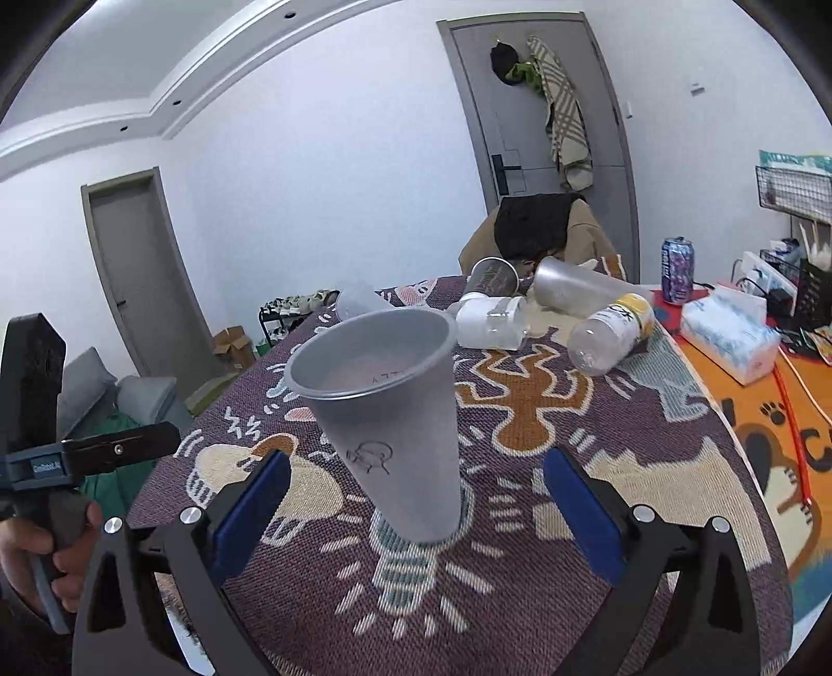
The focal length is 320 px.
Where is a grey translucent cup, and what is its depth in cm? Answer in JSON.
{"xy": [395, 416], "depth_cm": 13.0}
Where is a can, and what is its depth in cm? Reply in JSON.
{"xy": [676, 271], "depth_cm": 38.7}
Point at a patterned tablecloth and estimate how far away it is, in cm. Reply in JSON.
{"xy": [520, 598], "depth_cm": 14.8}
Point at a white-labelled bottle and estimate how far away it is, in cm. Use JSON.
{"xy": [494, 323], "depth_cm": 38.6}
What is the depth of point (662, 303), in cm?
43.3
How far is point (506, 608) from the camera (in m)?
0.14
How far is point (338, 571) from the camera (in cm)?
19.1
